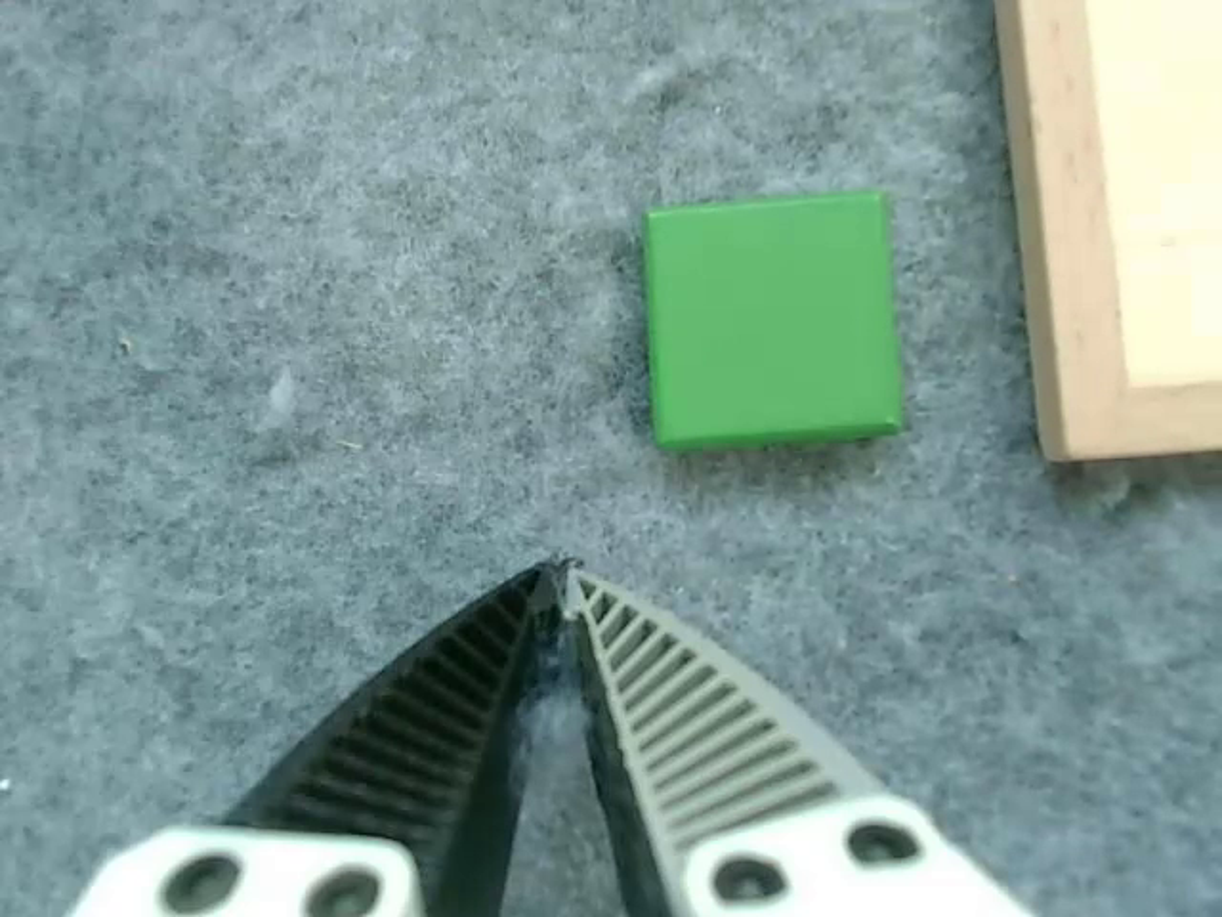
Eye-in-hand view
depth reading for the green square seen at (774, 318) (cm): 12.2
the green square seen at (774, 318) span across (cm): 3.4
